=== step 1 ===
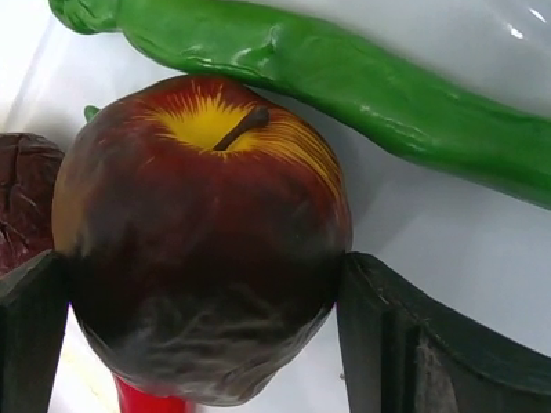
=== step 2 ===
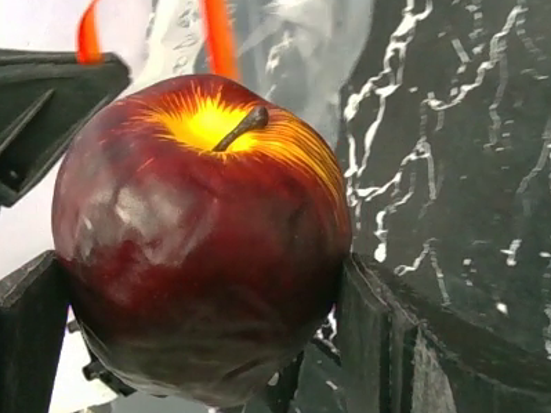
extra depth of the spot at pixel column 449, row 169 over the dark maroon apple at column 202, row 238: 274 millimeters.
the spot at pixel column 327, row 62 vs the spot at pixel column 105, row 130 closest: The spot at pixel column 105, row 130.
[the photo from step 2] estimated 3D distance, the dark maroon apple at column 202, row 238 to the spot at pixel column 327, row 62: 379 millimeters.
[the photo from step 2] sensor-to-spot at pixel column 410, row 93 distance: 409 millimeters.
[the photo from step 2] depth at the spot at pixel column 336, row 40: 460 millimeters.
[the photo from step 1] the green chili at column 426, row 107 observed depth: 135 millimeters.
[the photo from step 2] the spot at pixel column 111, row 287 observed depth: 118 millimeters.
